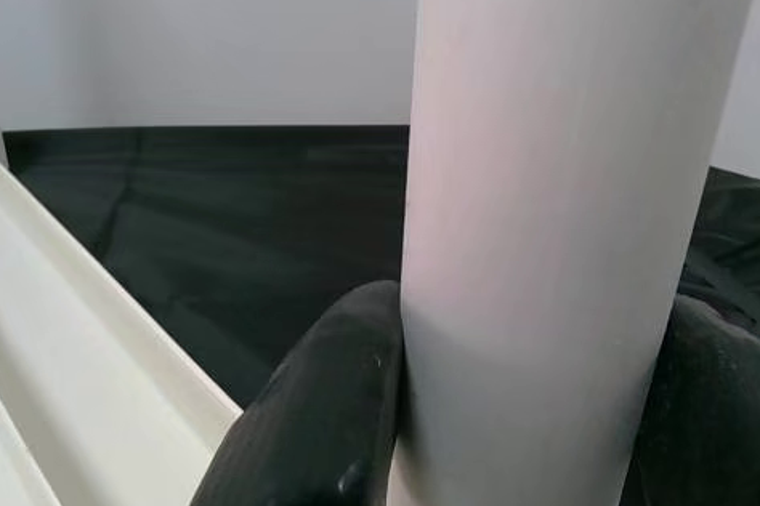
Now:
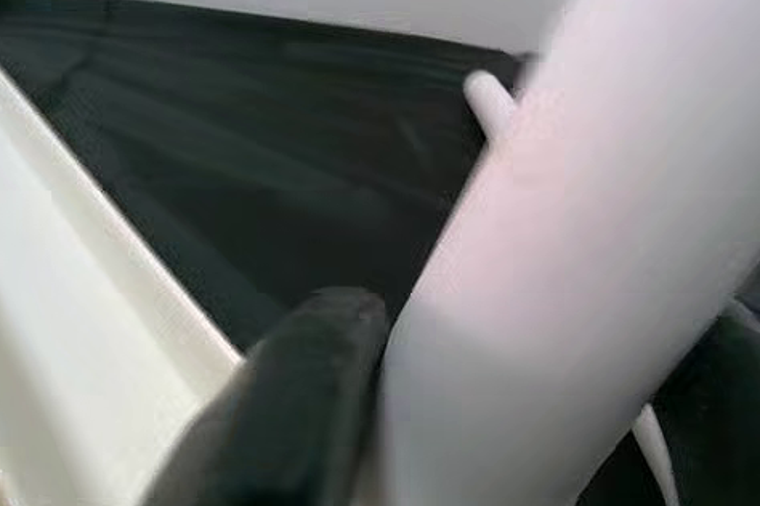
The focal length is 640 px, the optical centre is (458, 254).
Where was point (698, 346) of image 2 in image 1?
on the gripper
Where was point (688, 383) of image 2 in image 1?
on the gripper
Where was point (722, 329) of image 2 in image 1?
on the gripper
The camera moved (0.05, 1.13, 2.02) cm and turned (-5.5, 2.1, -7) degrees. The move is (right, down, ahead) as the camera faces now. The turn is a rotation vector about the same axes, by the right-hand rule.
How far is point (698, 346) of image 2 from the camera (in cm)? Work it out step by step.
Match in image 1: it moves with the camera, so can't triangulate
Estimated depth ≈ 7.3 cm
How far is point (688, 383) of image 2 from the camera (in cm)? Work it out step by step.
Match in image 1: it moves with the camera, so can't triangulate
Estimated depth ≈ 7.3 cm
